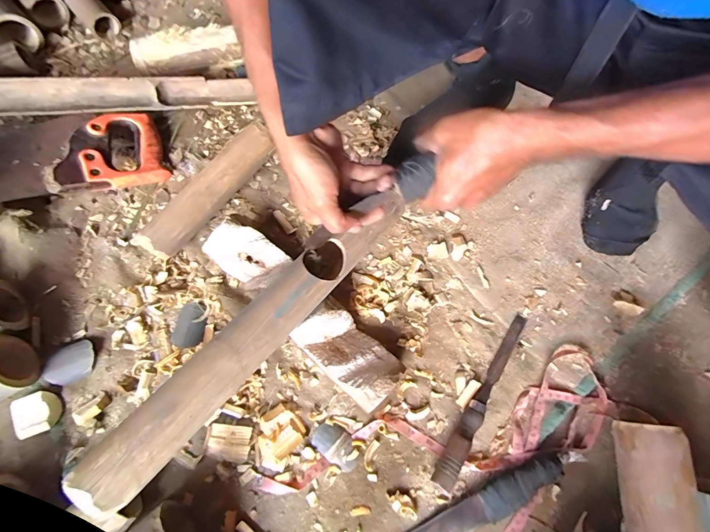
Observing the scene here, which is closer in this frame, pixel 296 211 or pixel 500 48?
pixel 500 48

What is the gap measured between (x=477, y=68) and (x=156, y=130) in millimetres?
465

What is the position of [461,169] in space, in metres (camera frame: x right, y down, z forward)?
(0.098, -0.089, 0.326)

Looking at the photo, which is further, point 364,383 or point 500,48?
point 364,383

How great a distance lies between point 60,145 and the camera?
1.542 ft

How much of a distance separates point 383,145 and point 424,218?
0.138m

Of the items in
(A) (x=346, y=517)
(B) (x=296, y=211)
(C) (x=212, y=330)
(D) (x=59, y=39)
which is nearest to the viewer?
(A) (x=346, y=517)

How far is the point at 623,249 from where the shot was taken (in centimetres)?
50.6

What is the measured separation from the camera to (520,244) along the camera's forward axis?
520mm

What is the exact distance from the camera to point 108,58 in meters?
0.607

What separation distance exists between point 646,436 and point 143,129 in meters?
0.729

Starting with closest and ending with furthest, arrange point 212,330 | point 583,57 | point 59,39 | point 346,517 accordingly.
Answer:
1. point 583,57
2. point 346,517
3. point 212,330
4. point 59,39

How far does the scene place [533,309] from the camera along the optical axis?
0.490m

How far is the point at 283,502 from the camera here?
1.340 feet

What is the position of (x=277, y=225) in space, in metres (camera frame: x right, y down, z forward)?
(-0.113, -0.060, 0.516)

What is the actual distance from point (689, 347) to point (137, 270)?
76.1 cm

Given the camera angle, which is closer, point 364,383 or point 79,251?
point 364,383

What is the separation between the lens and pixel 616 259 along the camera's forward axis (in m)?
0.513

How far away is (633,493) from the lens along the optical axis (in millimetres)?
345

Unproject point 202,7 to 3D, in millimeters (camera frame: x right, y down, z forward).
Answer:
(-277, -471, 635)

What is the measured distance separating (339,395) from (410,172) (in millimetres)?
283

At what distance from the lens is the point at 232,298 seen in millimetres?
479

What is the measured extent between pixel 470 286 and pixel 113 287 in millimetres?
494
